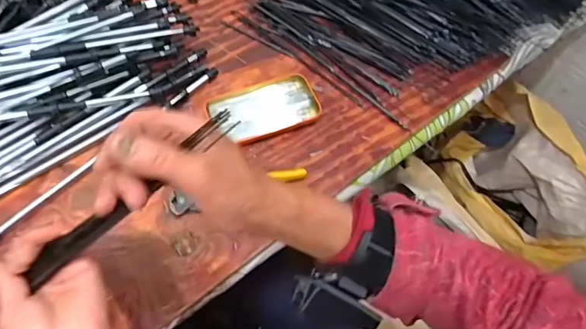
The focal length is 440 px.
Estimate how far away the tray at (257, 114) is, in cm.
59.4
